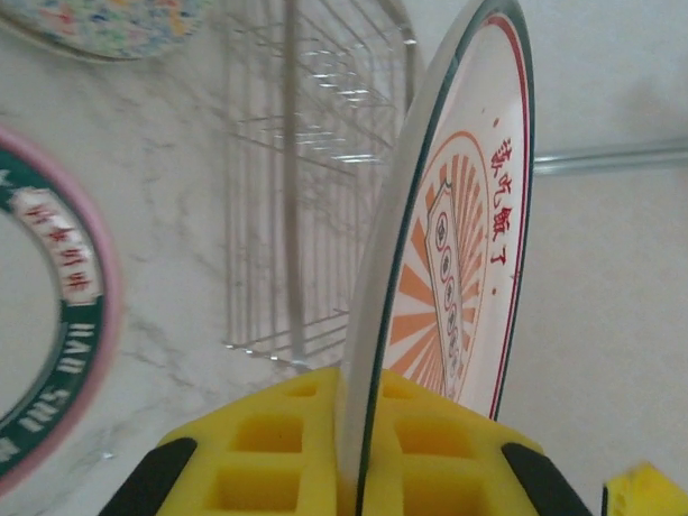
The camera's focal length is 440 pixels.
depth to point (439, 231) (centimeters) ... 13.4
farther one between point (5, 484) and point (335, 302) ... point (335, 302)
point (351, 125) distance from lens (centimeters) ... 68.3
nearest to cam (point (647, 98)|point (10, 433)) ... point (10, 433)
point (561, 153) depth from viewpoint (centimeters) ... 80.2
